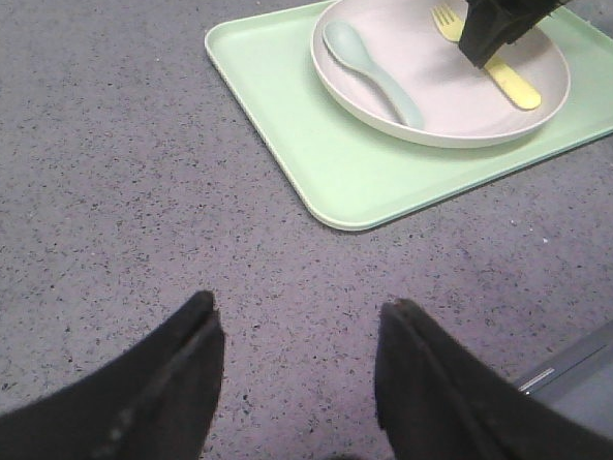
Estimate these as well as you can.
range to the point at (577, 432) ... 70 mm
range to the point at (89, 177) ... 370 mm
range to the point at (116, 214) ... 351 mm
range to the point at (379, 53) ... 476 mm
